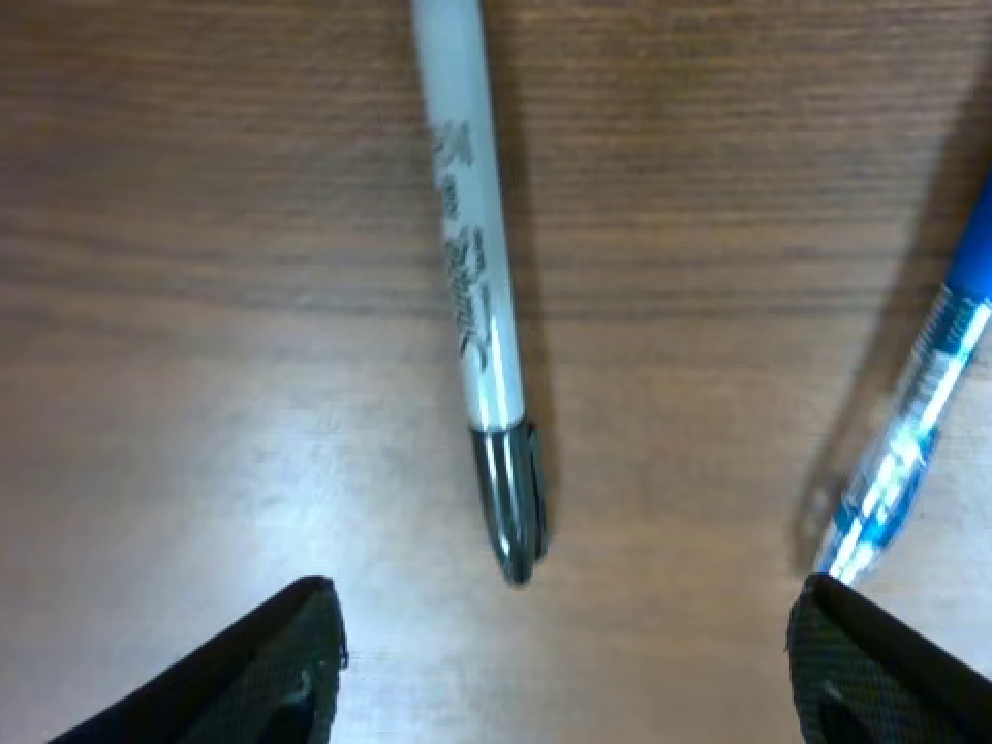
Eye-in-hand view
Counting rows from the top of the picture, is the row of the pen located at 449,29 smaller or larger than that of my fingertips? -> The row number is smaller for the pen located at 449,29.
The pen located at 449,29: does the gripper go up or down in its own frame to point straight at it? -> It's up in the gripper's frame.
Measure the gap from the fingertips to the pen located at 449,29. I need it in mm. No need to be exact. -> I'd put it at 93 millimeters.
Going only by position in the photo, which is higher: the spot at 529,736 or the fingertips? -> In the photo, the fingertips appear higher than the spot at 529,736.
